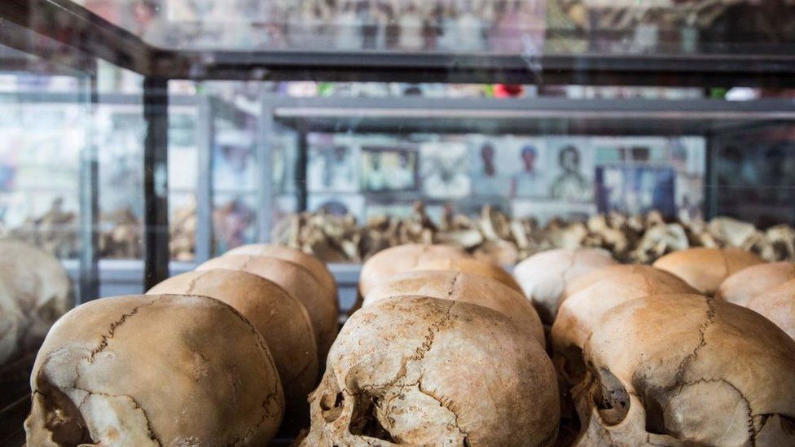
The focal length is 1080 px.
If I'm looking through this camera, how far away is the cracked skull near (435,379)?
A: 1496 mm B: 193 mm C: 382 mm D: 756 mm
D
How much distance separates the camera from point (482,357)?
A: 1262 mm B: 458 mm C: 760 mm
C
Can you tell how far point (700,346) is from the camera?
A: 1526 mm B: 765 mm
B
